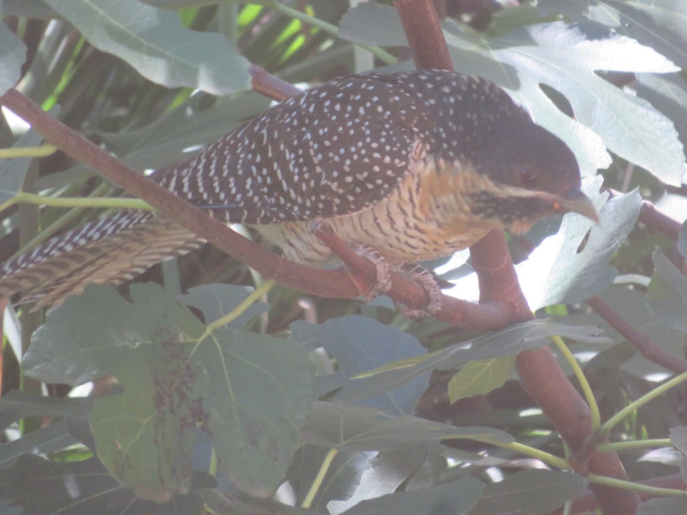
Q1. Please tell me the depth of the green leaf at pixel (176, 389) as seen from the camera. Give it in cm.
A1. 56.1 cm

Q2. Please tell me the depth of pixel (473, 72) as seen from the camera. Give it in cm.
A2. 75.3 cm

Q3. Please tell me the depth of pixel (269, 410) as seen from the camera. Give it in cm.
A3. 55.3 cm

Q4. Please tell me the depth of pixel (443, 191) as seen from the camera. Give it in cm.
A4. 72.8 cm

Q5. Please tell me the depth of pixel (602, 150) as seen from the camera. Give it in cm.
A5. 71.4 cm

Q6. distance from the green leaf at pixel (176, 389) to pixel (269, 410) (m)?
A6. 0.048 m

